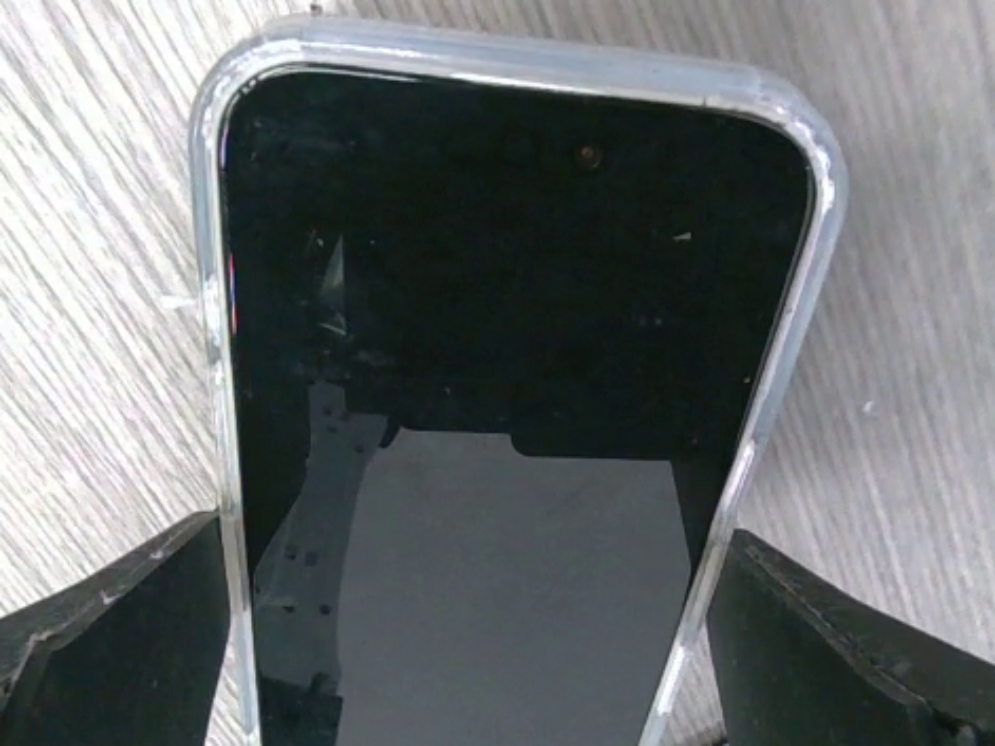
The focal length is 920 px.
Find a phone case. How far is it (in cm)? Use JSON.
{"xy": [330, 43], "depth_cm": 9.7}
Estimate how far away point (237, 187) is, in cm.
10.5
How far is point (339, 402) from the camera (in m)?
0.124
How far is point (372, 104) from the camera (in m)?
0.100
